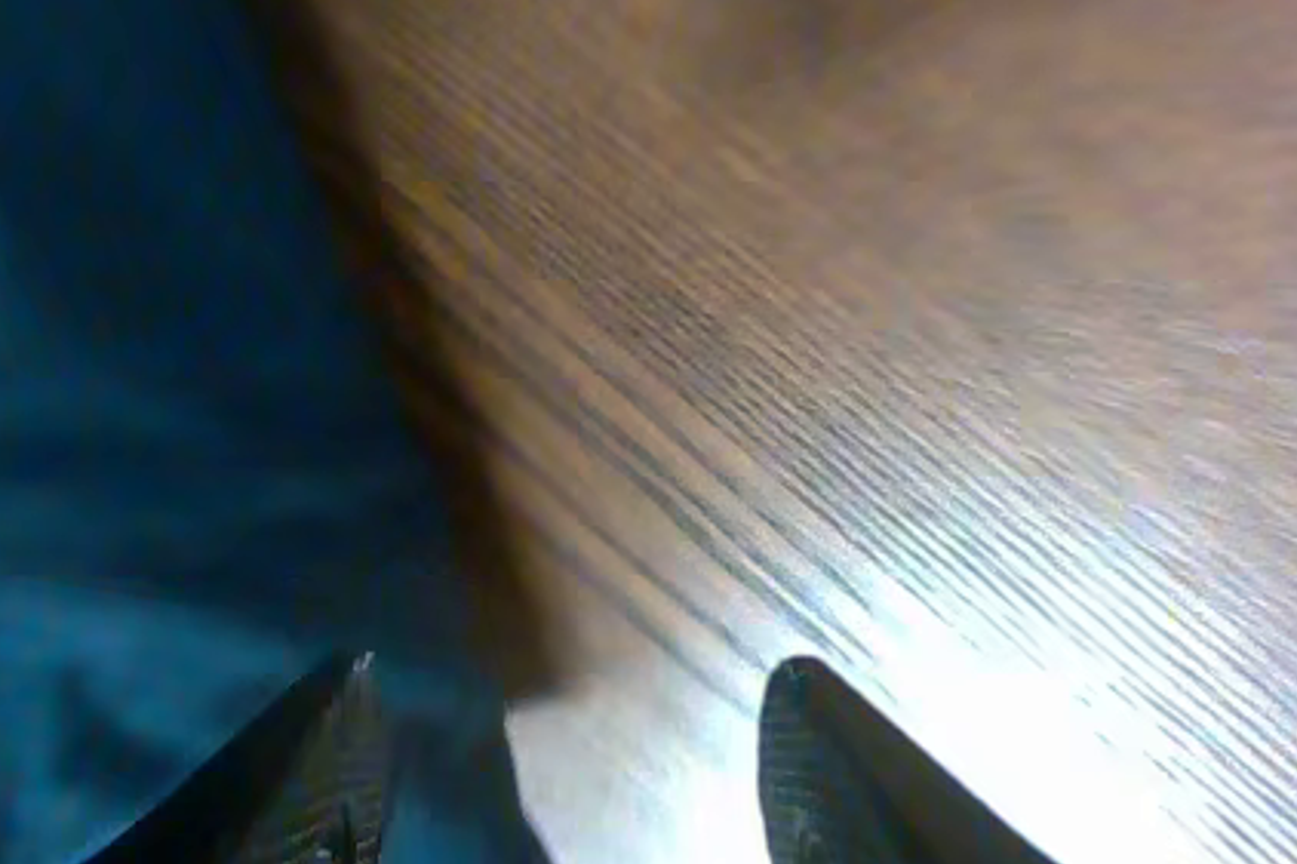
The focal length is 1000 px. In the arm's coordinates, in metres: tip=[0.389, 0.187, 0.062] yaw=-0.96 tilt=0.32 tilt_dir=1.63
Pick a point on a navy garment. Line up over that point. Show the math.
Navy garment: pixel (13, 490)
Where the gripper would land: (691, 443)
Gap right in the picture ≈ -0.108 m
Gap up in the picture ≈ -0.010 m
Picture right, in the arm's axes = (cos(yaw), sin(yaw)) = (cos(-0.96), sin(-0.96)) = (0.574, -0.819)
Picture up, in the arm's axes = (-sin(yaw), cos(yaw)) = (0.819, 0.574)
Move = gap right × picture right + gap up × picture up = -0.108 × (0.574, -0.819) + (-0.010) × (0.819, 0.574) = (-0.070, 0.083) m
New position = tip + move = (0.389, 0.187) + (-0.070, 0.083) = (0.319, 0.270) m
Length of the move = √((-0.070)² + 0.083²) = 0.109 m
Lined up before the move (within 0.02 m)? 0.109 ≥ 0.02, so no
